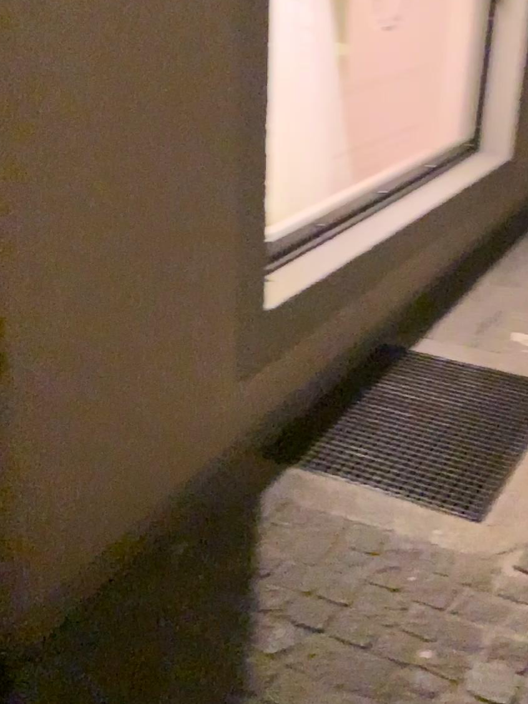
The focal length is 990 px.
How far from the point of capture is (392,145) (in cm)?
416

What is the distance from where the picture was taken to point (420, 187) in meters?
4.09

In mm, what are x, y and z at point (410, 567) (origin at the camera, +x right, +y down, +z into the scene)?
(338, 494, 2288)

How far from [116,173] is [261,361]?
100 cm

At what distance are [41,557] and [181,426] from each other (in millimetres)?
554

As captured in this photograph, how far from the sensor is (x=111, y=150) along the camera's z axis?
6.53 ft

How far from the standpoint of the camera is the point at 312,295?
10.2ft

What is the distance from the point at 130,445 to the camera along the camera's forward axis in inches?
89.9

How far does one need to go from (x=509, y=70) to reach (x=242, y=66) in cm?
260

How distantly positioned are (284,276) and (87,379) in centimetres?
104

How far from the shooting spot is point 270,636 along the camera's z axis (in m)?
2.05

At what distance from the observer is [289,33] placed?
447cm

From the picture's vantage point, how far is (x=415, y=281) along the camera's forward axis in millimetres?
3895

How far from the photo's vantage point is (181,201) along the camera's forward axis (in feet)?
7.50

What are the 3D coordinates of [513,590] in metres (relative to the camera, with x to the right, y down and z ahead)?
(0.56, 0.53, 2.21)

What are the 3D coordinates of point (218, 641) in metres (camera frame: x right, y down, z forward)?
(-0.09, 0.59, 2.04)
